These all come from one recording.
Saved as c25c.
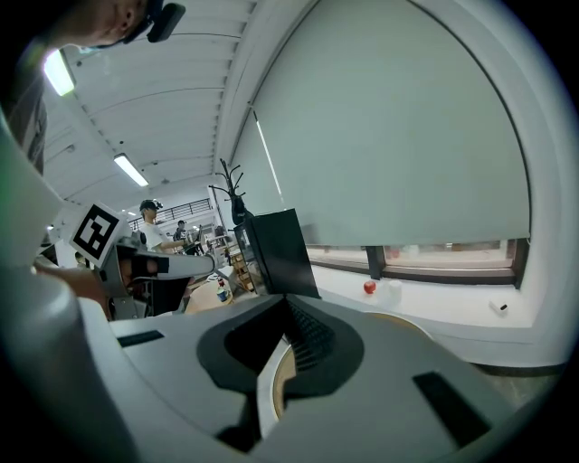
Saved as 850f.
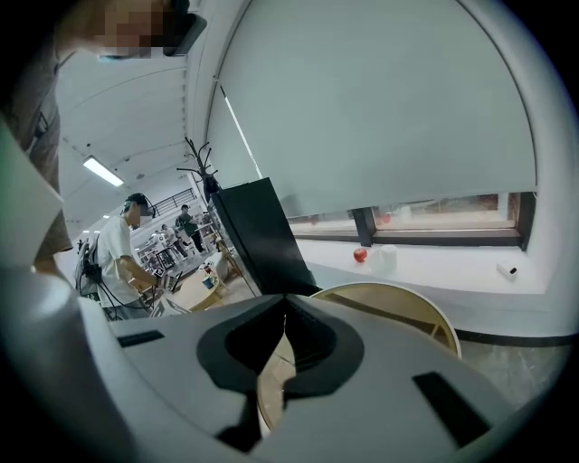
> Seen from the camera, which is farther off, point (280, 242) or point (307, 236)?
point (307, 236)
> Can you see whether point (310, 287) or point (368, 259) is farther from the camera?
point (310, 287)
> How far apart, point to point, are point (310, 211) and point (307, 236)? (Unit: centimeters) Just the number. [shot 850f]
43
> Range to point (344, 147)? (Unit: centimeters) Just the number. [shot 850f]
61
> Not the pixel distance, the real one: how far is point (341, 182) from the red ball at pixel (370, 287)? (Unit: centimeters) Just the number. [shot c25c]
70
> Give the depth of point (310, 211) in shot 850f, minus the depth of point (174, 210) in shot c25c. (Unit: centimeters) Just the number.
-439
